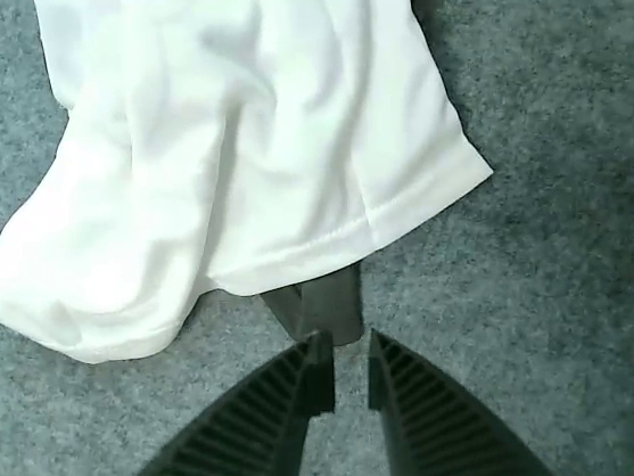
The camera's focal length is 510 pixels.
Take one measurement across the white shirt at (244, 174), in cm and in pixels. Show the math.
Real span ≈ 20.5 cm
Endpoints: (46, 174), (490, 174)
Span in pixels = 490 - 46 = 444 px
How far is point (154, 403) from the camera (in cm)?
26.7
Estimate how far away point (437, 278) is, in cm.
24.9
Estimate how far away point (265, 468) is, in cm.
8.5
